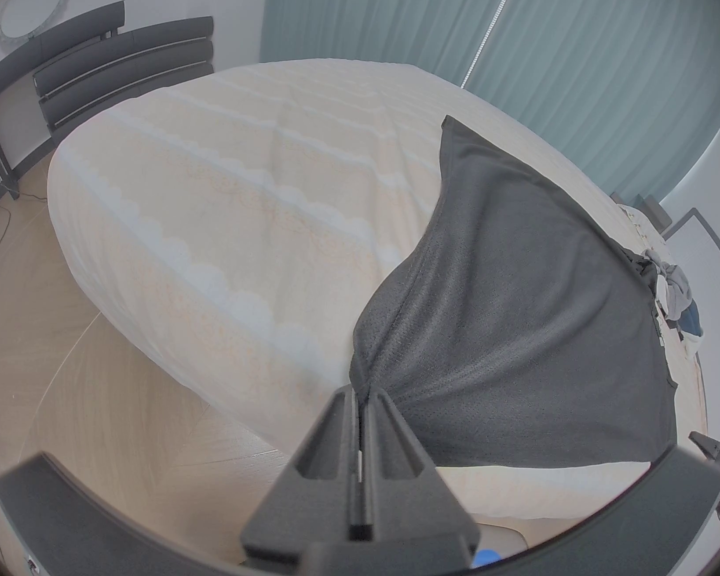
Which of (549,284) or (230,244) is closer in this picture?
(230,244)

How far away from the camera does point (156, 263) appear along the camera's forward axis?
0.325 feet

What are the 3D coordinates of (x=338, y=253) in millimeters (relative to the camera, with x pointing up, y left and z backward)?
(20, 12, -130)

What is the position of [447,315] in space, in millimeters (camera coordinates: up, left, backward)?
(-15, -48, -121)

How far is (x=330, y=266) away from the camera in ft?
0.407

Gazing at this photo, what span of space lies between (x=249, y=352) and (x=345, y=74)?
1.872 ft

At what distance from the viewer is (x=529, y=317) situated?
0.433ft

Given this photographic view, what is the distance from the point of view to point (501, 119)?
61.9 cm

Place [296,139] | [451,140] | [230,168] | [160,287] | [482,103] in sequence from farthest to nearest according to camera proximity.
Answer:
[482,103]
[451,140]
[296,139]
[230,168]
[160,287]

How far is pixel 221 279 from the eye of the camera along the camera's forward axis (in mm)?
105

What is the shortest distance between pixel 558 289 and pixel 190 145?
12.88 inches

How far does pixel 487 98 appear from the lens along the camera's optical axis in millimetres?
1014

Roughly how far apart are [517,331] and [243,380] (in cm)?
15.7

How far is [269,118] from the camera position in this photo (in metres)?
0.192

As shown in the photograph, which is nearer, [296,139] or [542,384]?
[542,384]

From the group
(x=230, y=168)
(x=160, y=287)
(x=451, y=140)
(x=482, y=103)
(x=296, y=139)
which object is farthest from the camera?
(x=482, y=103)

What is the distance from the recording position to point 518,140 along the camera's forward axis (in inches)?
19.45

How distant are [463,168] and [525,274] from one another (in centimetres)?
12.7

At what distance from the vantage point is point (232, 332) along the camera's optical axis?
0.099 metres

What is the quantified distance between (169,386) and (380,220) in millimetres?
546

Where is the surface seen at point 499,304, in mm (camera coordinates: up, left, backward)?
(-11, -90, -134)

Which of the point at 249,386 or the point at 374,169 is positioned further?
the point at 374,169

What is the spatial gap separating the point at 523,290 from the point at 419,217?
0.310ft
